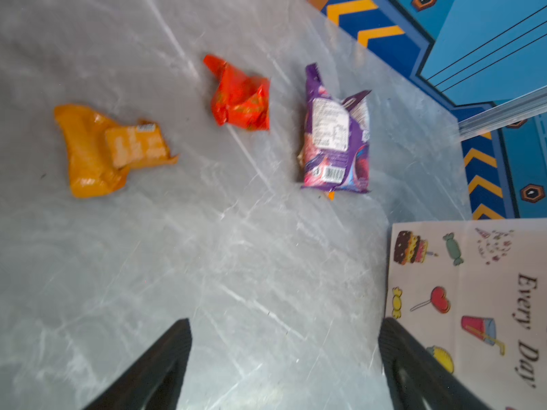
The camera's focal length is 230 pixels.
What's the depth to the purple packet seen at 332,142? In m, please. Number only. 0.289
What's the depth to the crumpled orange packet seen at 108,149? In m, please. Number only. 0.196
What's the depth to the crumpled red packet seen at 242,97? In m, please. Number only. 0.250
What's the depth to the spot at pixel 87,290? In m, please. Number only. 0.188
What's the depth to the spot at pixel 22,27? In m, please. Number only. 0.194
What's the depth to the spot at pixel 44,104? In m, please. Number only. 0.193
